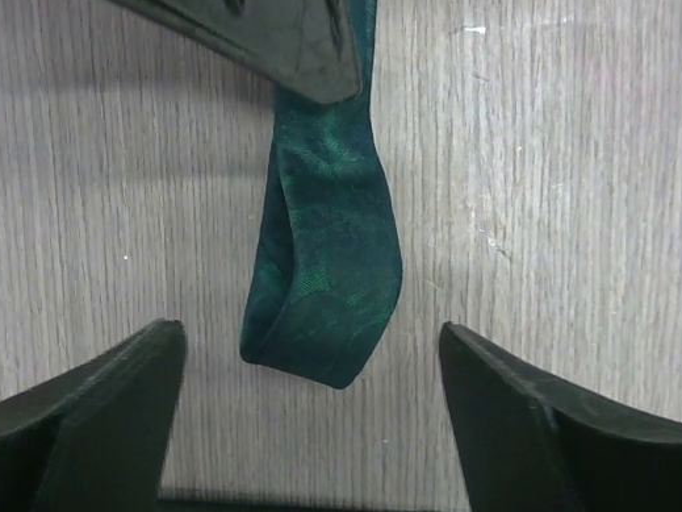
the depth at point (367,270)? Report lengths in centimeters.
About 13.6 cm.
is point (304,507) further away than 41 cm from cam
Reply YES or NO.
NO.
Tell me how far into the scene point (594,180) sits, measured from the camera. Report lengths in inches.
Looks like 6.8 in.
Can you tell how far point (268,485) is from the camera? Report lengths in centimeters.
About 18.6 cm.
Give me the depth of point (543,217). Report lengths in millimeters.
It's roughly 174 mm from the lens.
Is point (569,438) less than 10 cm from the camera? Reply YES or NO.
YES.
